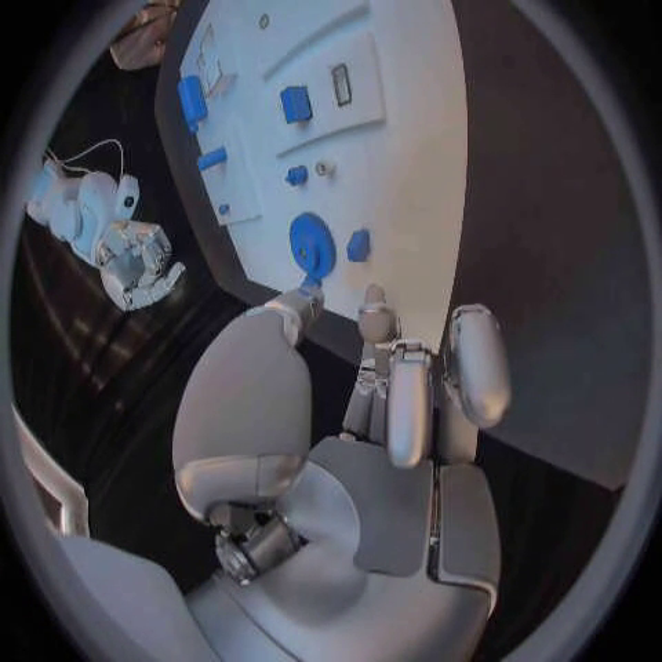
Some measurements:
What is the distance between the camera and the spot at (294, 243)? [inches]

7.8

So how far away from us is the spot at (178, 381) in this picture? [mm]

869

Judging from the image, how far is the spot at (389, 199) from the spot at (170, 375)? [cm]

135.8

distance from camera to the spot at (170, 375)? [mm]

894

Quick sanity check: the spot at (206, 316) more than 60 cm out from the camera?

yes

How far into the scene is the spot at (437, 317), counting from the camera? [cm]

15.7

